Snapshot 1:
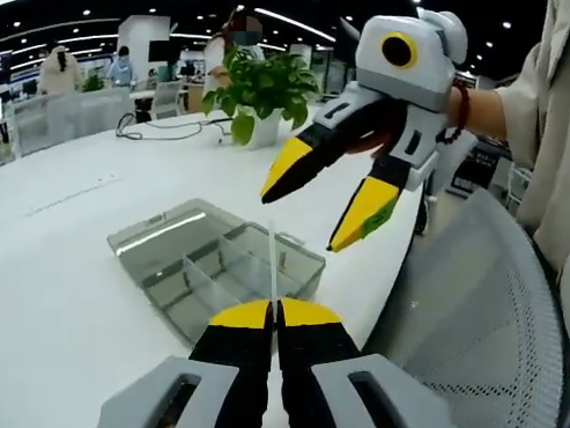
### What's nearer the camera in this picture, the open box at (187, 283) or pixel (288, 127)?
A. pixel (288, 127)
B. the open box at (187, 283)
B

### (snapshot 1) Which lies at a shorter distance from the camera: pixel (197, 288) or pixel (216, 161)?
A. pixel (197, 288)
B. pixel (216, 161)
A

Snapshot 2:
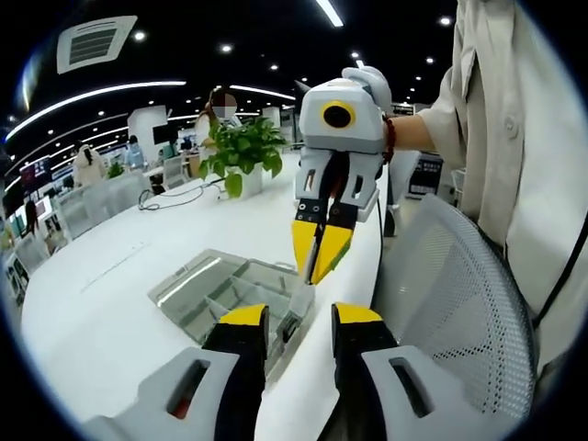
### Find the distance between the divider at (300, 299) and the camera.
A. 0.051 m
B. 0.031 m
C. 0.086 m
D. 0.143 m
D

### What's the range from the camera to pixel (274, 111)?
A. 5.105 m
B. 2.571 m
A

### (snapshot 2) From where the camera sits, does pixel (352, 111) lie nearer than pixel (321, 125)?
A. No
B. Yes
B

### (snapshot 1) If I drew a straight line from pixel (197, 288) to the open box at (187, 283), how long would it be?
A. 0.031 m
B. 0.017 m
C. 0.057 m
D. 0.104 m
B

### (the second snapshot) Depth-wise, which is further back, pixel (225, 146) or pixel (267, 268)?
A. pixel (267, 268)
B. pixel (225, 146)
B

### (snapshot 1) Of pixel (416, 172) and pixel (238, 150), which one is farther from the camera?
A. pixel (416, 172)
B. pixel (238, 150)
B

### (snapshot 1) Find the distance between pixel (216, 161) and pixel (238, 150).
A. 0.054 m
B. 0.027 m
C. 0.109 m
C

